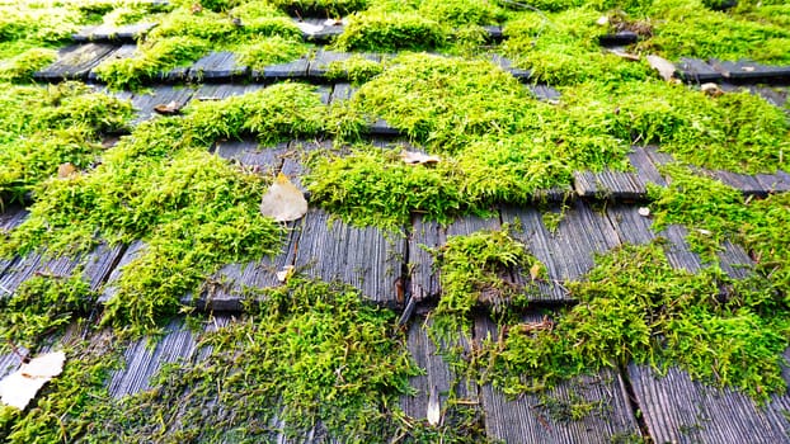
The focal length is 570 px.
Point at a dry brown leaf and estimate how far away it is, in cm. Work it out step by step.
Pixel: (283, 201)
Edges: (271, 187), (299, 217)
Size in pixels = √((299 − 271)² + (217 − 187)²) = 41 px
True size ≈ 4.8 cm
Depth = focal length × true size / size in pixels = 570 × 4.8 / 41 = 66.7 cm
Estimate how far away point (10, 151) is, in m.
0.72
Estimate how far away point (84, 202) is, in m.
0.66
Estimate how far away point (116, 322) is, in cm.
55.2
